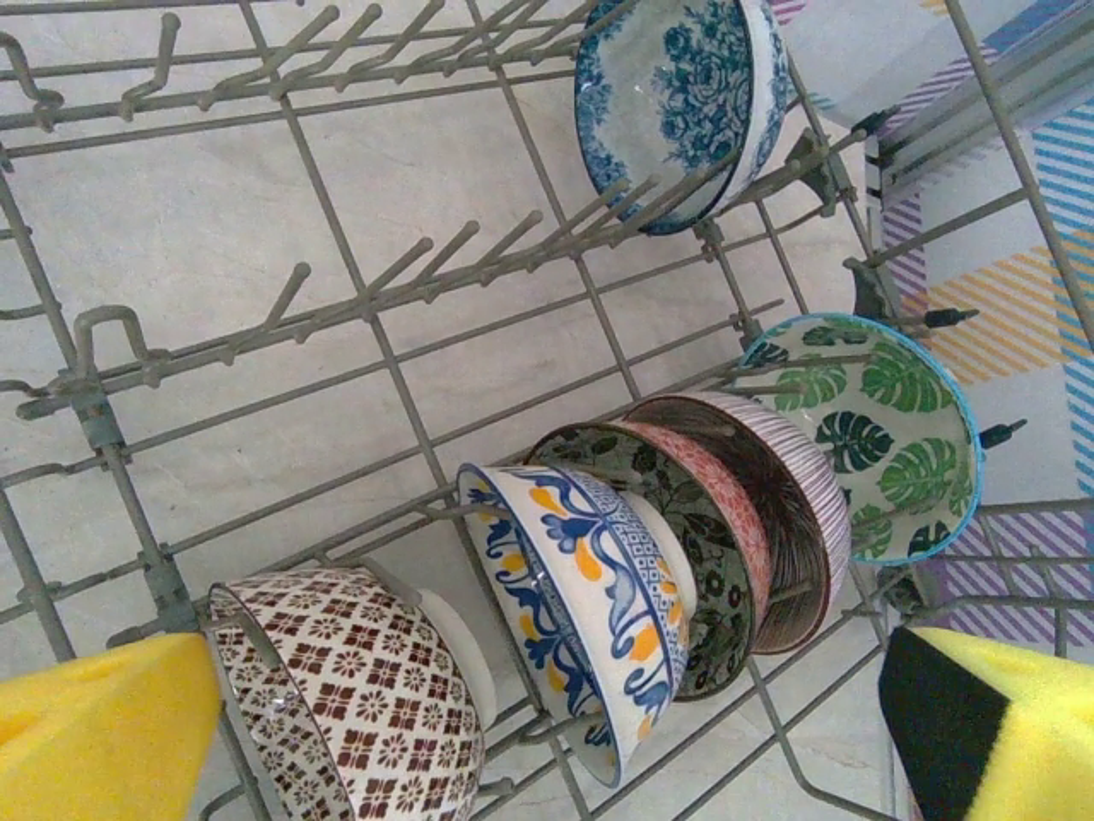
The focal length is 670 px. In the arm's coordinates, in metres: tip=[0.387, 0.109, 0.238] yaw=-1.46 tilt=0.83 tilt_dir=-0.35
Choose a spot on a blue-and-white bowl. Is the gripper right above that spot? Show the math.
Blue-and-white bowl: at (578, 573)
Where the gripper would land: (380, 632)
Offset right in the picture: about 0.053 m
Offset up in the picture: about 0.015 m
Picture right, in the arm's axes = (cos(yaw), sin(yaw)) = (cos(-1.46), sin(-1.46)) = (0.111, -0.994)
Picture up, in the arm's axes = (-sin(yaw), cos(yaw)) = (0.994, 0.111)
Move = offset right * picture right + offset up * picture up = 0.053 * (0.111, -0.994) + 0.015 * (0.994, 0.111) = (0.021, -0.051) m
Goal = tip + move = (0.387, 0.109) + (0.021, -0.051) = (0.408, 0.058) m
Distance to move = sqrt(0.021^2 + (-0.051)^2) = 0.055 m
Lined up (within 0.02 m)? 0.055 >= 0.02, so no
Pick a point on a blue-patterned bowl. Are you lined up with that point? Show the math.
Blue-patterned bowl: at (681, 84)
Where the gripper would land: (380, 632)
Offset right in the picture: about 0.137 m
Offset up in the picture: about 0.248 m
Picture right, in the arm's axes = (cos(yaw), sin(yaw)) = (cos(-1.46), sin(-1.46)) = (0.111, -0.994)
Picture up, in the arm's axes = (-sin(yaw), cos(yaw)) = (0.994, 0.111)
Move = offset right * picture right + offset up * picture up = 0.137 * (0.111, -0.994) + 0.248 * (0.994, 0.111) = (0.262, -0.109) m
Goal = tip + move = (0.387, 0.109) + (0.262, -0.109) = (0.649, 0.000) m
Distance to move = sqrt(0.262^2 + (-0.109)^2) = 0.284 m
Lined up (within 0.02 m)? 0.284 >= 0.02, so no
